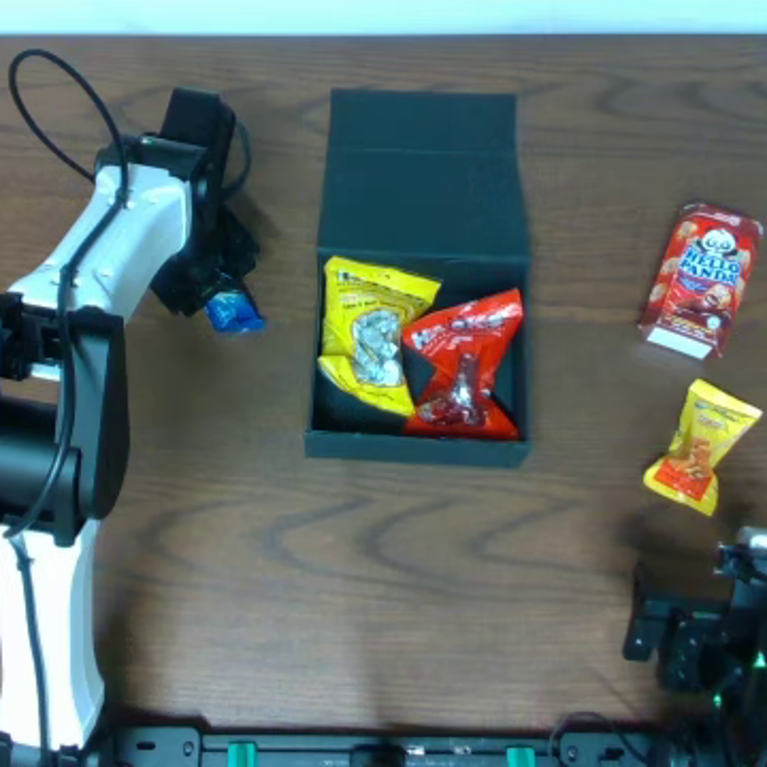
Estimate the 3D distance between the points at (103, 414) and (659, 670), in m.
0.443
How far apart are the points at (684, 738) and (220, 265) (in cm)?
53.1
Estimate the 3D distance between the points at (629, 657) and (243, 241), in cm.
47.6
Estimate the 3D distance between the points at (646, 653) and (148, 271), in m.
0.458
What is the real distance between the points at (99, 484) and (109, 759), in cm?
28.4
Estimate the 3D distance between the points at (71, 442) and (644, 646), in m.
0.450
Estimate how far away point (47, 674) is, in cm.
63.7
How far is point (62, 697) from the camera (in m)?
0.651
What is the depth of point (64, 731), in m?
0.662
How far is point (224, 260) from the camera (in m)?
0.872
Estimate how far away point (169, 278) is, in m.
0.879
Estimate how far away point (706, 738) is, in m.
0.685
